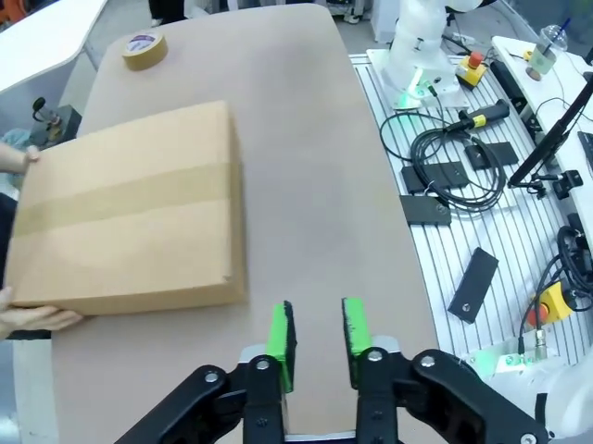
Depth estimate for the brown cardboard carton seen at 131,208, please. Report lengths in cm. Roughly is fine. Just the number. Answer: 37
Depth estimate for the brown tape roll seen at 145,51, please. Report lengths in cm. Roughly is fine. Just the number. Answer: 62
Depth estimate for the spot at pixel 206,119, please. Report lengths in cm. Roughly is fine. Just the number. Answer: 41
